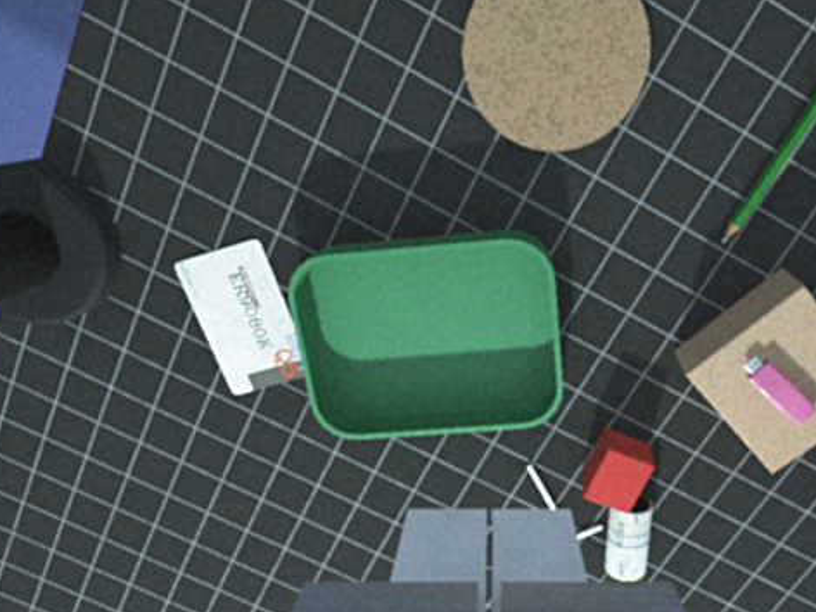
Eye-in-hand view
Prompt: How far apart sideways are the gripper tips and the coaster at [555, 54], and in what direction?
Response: right: 1.3 in

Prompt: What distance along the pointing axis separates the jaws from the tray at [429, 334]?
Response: around 12.1 in

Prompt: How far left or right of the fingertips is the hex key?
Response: right: 1.5 in

